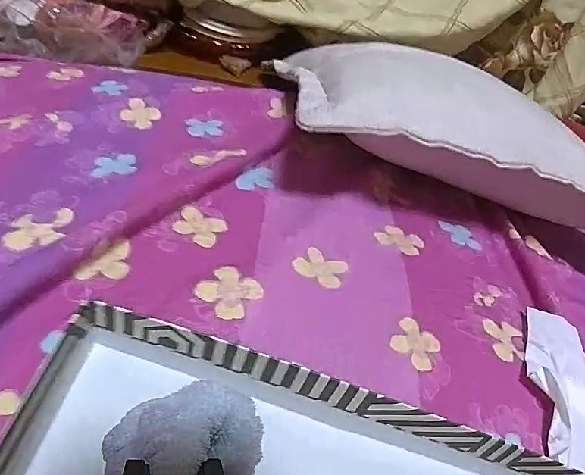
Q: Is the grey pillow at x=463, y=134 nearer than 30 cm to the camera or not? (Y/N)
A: N
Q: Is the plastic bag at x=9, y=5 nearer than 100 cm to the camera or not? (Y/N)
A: Y
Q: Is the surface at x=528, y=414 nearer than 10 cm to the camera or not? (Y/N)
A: N
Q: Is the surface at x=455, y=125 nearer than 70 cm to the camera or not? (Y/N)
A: Y
